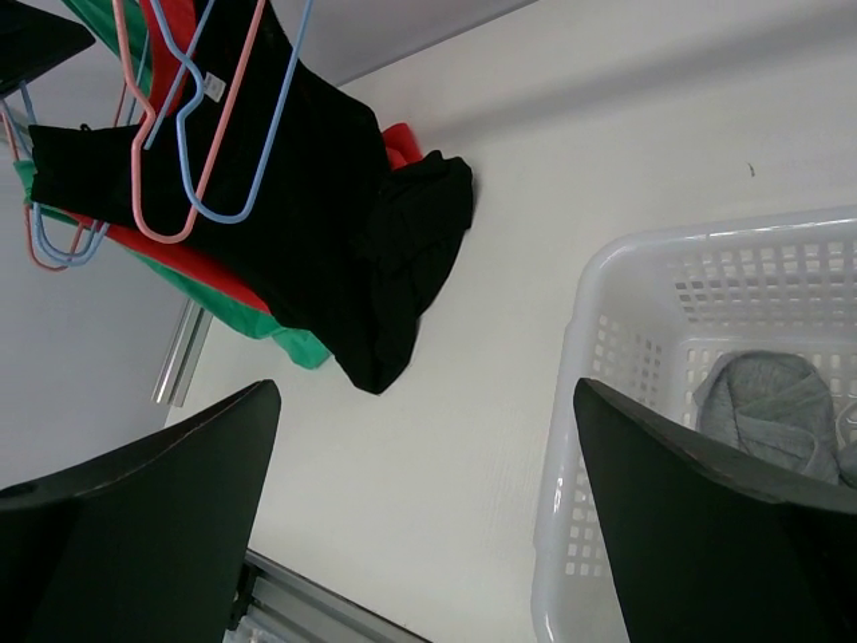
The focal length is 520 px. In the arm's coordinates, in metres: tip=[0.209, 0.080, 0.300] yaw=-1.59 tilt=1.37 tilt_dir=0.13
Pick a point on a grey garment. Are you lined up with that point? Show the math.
Grey garment: at (766, 405)
Going straight down, the gripper lands at: (681, 496)
Offset right in the picture ≈ 0.067 m
Offset up in the picture ≈ 0.048 m
Picture right, in the arm's axes = (cos(yaw), sin(yaw)) = (cos(-1.59), sin(-1.59)) = (-0.019, -1.000)
Picture up, in the arm's axes = (-sin(yaw), cos(yaw)) = (1.000, -0.019)
Move = offset right · picture right + offset up · picture up = 0.067 · (-0.019, -1.000) + 0.048 · (1.000, -0.019) = (0.047, -0.068) m
New position = tip + move = (0.209, 0.080) + (0.047, -0.068) = (0.256, 0.012) m
Distance to move = √(0.047² + (-0.068)²) = 0.083 m
Lined up (within 0.02 m)? 0.083 ≥ 0.02, so no
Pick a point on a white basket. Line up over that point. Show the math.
White basket: at (671, 300)
Going straight down, the gripper lands at: (681, 496)
Offset right in the picture ≈ 0.031 m
Offset up in the picture ≈ 0.123 m
Picture right, in the arm's axes = (cos(yaw), sin(yaw)) = (cos(-1.59), sin(-1.59)) = (-0.019, -1.000)
Picture up, in the arm's axes = (-sin(yaw), cos(yaw)) = (1.000, -0.019)
Move = offset right · picture right + offset up · picture up = 0.031 · (-0.019, -1.000) + 0.123 · (1.000, -0.019) = (0.122, -0.033) m
New position = tip + move = (0.209, 0.080) + (0.122, -0.033) = (0.331, 0.047) m
Distance to move = √(0.122² + (-0.033)²) = 0.126 m
Lined up to begin with (within 0.02 m)? 0.126 ≥ 0.02, so no
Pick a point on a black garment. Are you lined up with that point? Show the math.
Black garment: at (346, 244)
Going straight down, the gripper lands at: (681, 496)
Offset right in the picture ≈ -0.262 m
Offset up in the picture ≈ 0.270 m
Picture right, in the arm's axes = (cos(yaw), sin(yaw)) = (cos(-1.59), sin(-1.59)) = (-0.019, -1.000)
Picture up, in the arm's axes = (-sin(yaw), cos(yaw)) = (1.000, -0.019)
Move = offset right · picture right + offset up · picture up = -0.262 · (-0.019, -1.000) + 0.270 · (1.000, -0.019) = (0.275, 0.257) m
New position = tip + move = (0.209, 0.080) + (0.275, 0.257) = (0.484, 0.337) m
Distance to move = √(0.275² + 0.257²) = 0.376 m
Lined up (within 0.02 m)? 0.376 ≥ 0.02, so no
